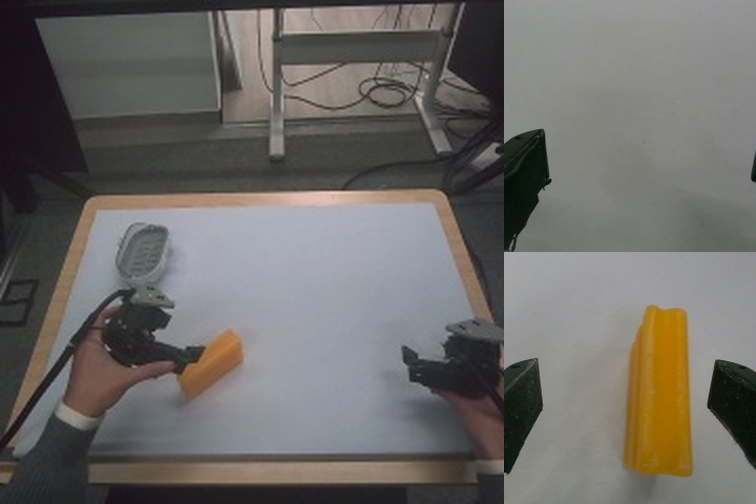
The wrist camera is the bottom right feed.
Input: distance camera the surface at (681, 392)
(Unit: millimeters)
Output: ~146 millimeters
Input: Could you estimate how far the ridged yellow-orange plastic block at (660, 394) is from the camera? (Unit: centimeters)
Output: ~14.4 centimeters
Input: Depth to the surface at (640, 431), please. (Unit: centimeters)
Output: ~13.8 centimeters
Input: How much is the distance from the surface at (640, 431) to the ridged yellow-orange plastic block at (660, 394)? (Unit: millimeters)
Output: ~26 millimeters
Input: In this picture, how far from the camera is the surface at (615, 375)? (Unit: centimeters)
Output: ~21.0 centimeters
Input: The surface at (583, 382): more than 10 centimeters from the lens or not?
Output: Yes
